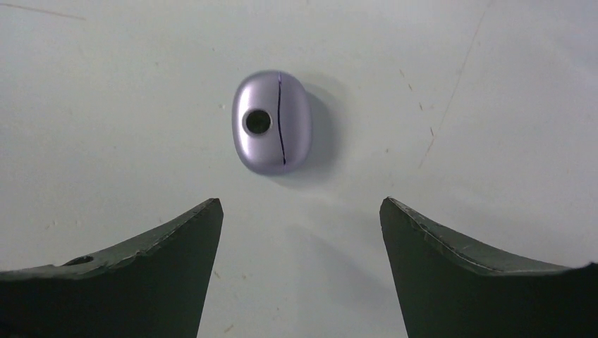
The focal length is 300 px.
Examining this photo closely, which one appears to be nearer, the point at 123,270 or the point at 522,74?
the point at 123,270

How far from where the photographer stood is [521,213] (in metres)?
0.220

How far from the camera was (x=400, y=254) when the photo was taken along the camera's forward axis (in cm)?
12.0

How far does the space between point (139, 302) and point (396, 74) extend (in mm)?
196

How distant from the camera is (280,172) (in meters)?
0.181

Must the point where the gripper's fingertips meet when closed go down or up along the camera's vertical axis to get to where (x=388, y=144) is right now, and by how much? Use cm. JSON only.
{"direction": "up", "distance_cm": 3.5}

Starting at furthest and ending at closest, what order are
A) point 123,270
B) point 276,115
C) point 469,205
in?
point 469,205
point 276,115
point 123,270

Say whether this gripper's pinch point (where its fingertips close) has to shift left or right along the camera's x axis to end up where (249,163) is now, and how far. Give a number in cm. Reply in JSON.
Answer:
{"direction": "left", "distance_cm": 3.0}

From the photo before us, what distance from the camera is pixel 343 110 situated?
20.4 cm

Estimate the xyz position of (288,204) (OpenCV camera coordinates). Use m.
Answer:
(-0.008, 0.023, 0.201)

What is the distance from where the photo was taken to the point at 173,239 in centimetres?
9.4

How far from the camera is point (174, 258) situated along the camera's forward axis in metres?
0.095

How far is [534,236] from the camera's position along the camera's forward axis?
0.222 m

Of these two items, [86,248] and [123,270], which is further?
[86,248]

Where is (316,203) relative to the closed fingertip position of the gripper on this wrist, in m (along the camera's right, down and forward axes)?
(0.010, 0.005, 0.054)

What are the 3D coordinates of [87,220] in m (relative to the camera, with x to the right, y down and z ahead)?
(-0.134, 0.031, 0.188)

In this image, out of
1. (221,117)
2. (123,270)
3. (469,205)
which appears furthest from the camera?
(469,205)

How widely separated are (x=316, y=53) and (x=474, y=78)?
0.114m

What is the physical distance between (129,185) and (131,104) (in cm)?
5.1

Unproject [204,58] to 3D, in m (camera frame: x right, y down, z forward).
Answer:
(-0.062, -0.071, 0.193)

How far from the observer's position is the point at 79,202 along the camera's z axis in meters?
0.187

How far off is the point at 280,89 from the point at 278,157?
39 millimetres

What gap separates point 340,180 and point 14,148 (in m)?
0.203

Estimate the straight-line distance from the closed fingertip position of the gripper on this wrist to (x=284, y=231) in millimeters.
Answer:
58

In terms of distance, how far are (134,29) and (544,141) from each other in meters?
0.293

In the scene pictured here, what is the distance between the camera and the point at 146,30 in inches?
7.43
